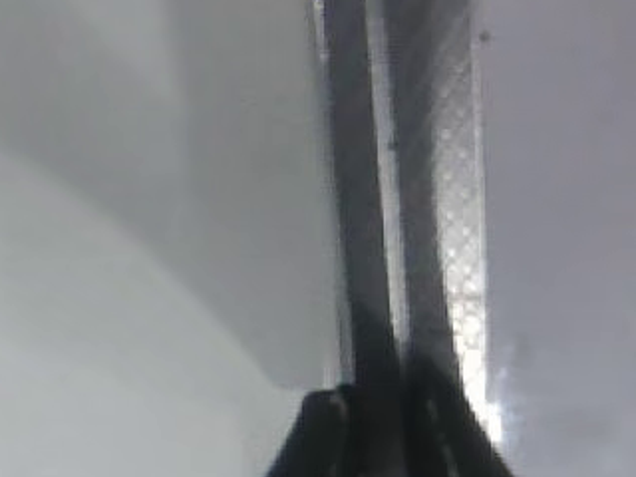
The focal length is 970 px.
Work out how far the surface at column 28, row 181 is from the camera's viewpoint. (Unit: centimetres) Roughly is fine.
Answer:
12 centimetres
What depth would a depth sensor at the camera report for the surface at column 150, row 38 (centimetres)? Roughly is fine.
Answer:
11 centimetres
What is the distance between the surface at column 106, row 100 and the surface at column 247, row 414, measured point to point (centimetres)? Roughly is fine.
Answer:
5 centimetres
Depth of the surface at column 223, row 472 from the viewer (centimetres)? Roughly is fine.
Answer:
14 centimetres
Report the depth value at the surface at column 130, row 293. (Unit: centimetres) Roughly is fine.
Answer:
13 centimetres
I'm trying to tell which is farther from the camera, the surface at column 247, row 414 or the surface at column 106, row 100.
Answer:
the surface at column 247, row 414
